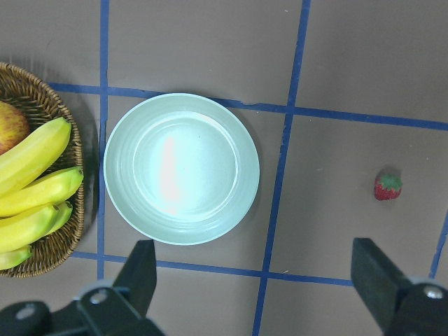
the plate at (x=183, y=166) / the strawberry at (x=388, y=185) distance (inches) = 10.3
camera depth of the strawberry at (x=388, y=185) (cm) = 41.1
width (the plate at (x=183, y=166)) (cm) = 19.6
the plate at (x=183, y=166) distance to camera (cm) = 43.1
